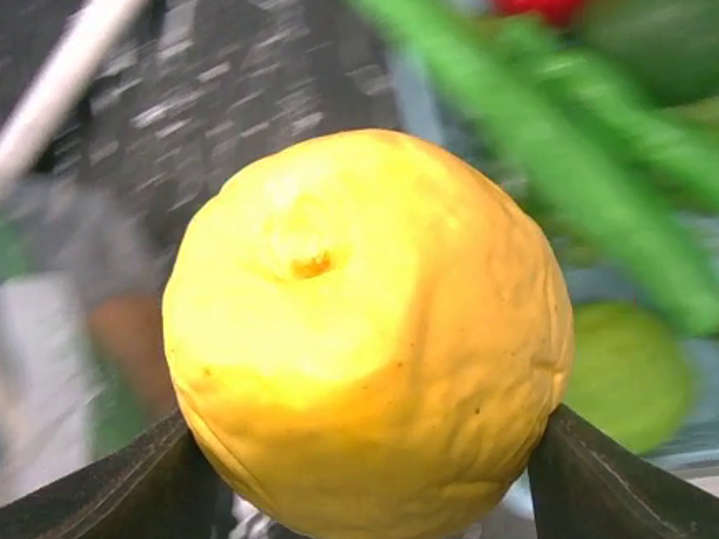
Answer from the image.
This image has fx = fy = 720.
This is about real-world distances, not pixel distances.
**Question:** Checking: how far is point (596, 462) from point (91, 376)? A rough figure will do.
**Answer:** 34 cm

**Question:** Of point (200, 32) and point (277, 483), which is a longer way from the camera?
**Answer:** point (200, 32)

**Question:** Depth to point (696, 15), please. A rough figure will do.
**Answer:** 29 cm

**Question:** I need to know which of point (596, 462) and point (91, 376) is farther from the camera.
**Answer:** point (91, 376)

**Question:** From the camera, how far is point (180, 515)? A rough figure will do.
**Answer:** 11 cm

